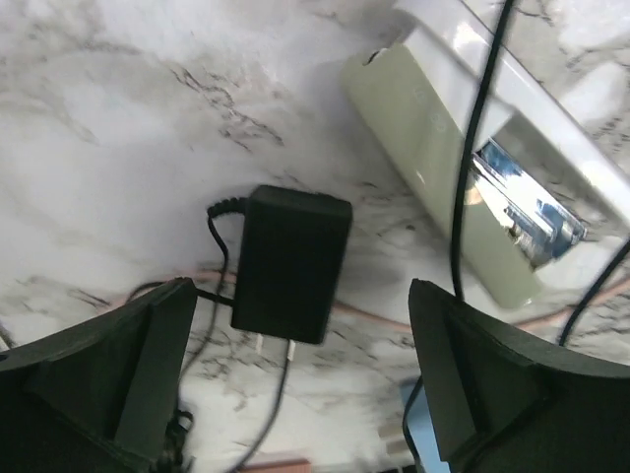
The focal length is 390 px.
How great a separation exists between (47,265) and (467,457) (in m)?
0.167

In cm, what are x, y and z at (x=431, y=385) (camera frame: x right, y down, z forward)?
(3.6, 4.5, 12.1)

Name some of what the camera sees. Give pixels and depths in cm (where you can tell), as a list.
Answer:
- pale power strip [434,177]: 11.6 cm
- thin black cord [461,177]
- black plug [290,261]: 13.2 cm

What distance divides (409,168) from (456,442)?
7.6 cm

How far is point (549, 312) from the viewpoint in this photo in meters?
0.169

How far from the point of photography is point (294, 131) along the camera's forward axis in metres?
0.136

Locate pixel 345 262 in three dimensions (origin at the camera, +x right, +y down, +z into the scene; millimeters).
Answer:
(11, 9, 158)

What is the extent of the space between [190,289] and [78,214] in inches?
2.12

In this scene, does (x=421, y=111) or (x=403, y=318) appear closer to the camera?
(x=421, y=111)

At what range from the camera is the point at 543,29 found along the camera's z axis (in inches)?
4.83

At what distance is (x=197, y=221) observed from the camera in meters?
0.150

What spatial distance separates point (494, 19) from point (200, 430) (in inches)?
8.63

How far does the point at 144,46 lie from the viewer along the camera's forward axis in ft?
0.407

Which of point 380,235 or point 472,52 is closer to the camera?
point 472,52

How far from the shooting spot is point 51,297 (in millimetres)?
164

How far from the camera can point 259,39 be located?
0.405ft

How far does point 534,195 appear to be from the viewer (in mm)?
117

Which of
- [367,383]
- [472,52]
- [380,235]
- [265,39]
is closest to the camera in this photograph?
[472,52]
